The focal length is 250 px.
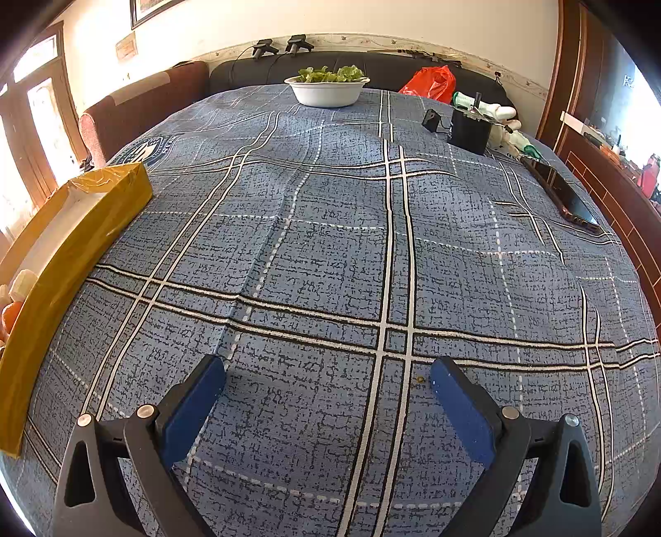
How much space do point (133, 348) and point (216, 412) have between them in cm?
6.8

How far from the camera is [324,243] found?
16.1 centimetres

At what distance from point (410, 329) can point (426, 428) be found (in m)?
0.05

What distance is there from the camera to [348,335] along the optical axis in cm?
12.2

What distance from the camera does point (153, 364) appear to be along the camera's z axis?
0.11 m

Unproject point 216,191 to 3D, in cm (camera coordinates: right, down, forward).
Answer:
(-9.8, -8.4, 20.1)

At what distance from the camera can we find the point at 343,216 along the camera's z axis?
0.17 m

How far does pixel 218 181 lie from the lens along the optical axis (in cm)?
21.3

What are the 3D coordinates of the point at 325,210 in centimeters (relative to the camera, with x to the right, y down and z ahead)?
(-0.1, -5.3, 17.6)

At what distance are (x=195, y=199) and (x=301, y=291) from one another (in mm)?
143

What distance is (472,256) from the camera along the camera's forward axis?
15.4cm

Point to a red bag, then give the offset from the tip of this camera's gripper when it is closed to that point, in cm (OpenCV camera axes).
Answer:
(429, 84), offset (38.1, -78.2, 53.3)

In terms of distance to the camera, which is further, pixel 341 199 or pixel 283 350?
pixel 341 199

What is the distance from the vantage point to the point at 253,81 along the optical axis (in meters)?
1.05

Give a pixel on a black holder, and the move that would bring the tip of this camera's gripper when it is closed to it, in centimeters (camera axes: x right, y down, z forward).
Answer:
(469, 128), offset (17.8, -23.4, 10.7)

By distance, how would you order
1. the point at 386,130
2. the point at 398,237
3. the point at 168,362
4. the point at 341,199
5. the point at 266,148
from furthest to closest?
the point at 386,130 → the point at 266,148 → the point at 341,199 → the point at 398,237 → the point at 168,362

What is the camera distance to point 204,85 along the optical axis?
1146 millimetres

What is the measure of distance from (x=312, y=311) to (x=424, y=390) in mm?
69

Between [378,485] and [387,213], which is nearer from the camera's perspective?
[378,485]

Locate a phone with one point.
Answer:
(564, 198)
